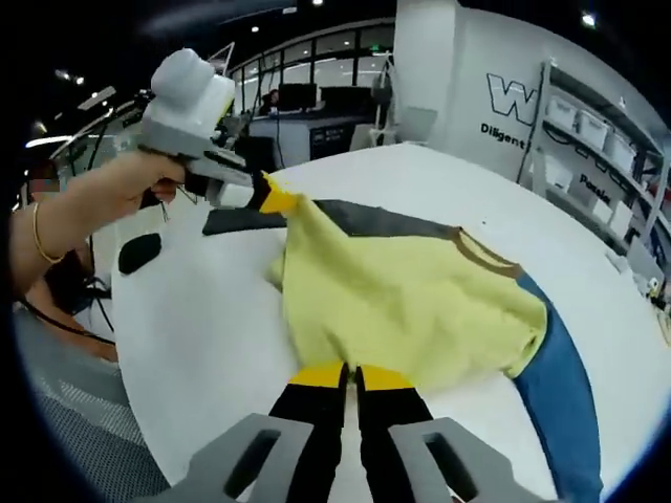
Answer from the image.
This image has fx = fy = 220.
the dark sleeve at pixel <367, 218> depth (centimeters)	34.3
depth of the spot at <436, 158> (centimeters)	73.9
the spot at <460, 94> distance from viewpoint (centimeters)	166.2
